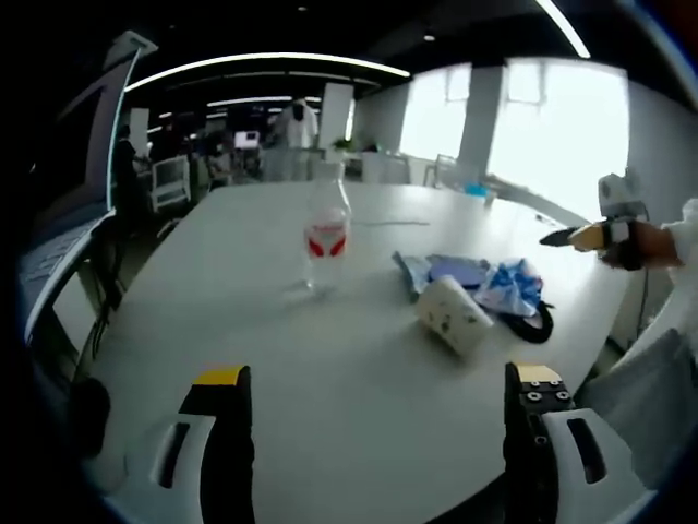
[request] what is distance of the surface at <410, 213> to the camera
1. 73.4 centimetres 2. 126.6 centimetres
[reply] 1
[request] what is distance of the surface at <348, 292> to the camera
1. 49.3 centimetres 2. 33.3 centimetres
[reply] 2
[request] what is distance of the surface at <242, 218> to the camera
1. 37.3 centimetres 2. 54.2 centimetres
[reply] 2
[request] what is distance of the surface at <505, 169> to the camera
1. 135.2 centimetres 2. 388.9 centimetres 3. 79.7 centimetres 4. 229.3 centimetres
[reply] 4
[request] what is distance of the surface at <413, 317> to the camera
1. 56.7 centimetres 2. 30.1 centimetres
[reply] 2
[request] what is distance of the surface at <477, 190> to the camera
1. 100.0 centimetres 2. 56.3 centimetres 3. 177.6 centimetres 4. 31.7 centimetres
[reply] 3
